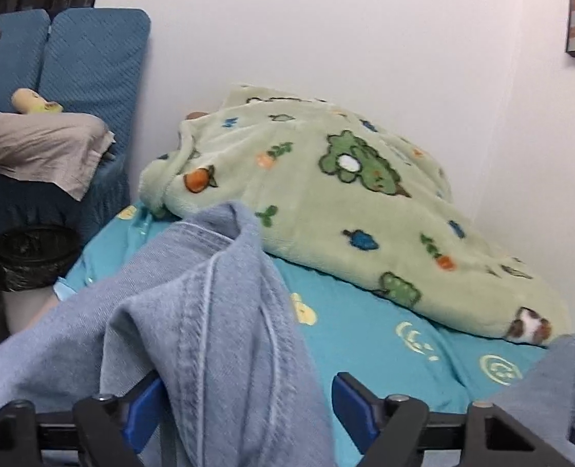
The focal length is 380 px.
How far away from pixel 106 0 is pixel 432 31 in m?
1.075

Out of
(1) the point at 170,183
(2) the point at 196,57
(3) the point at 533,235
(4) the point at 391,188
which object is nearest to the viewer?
(1) the point at 170,183

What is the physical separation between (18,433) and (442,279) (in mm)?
631

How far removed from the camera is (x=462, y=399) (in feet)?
1.325

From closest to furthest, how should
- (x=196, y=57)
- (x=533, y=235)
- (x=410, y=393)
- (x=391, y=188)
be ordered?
(x=410, y=393), (x=391, y=188), (x=533, y=235), (x=196, y=57)

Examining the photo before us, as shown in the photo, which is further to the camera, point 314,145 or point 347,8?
point 347,8

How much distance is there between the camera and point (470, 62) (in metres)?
1.129

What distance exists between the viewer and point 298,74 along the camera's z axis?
1129mm

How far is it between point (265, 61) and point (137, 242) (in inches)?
32.27

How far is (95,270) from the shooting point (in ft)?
1.519

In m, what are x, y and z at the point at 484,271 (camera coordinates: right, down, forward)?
(0.369, 0.059, 0.645)

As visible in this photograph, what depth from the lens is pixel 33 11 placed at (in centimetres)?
89.5

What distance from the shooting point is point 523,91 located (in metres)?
1.088

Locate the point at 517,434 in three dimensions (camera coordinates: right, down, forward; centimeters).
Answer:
(5.7, 4.5, 7.0)

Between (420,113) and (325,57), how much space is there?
35.8 centimetres

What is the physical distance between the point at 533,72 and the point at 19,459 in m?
1.473

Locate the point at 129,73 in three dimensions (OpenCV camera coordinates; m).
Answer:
(-0.466, -0.507, 1.028)

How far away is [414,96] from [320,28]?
36.9 cm

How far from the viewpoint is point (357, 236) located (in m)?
0.623

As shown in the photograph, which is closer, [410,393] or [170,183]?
[410,393]

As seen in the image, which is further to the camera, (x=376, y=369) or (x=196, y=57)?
(x=196, y=57)

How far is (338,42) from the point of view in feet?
3.618

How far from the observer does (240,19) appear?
3.490 ft
